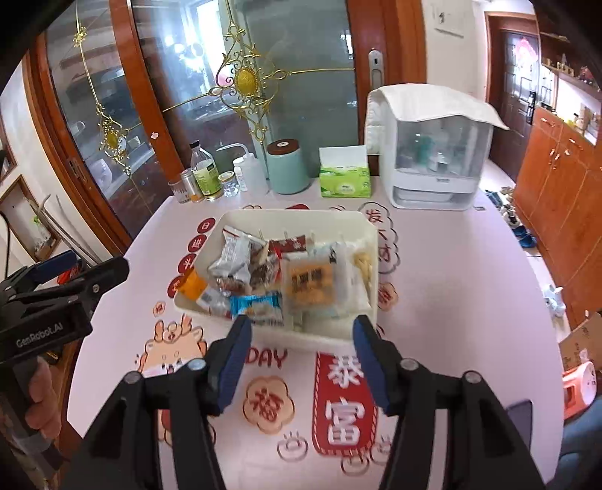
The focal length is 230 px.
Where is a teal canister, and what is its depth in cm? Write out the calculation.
Pixel: (289, 177)
Endpoints: (268, 172), (303, 161)
Size in pixels = √((303 − 268)² + (172 − 161)²) = 37 px
Real size ≈ 9.7 cm
Depth = focal length × real size / size in pixels = 230 × 9.7 / 37 = 60.3 cm
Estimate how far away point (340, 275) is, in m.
0.34
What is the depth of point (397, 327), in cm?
34.6
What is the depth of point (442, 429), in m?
0.22
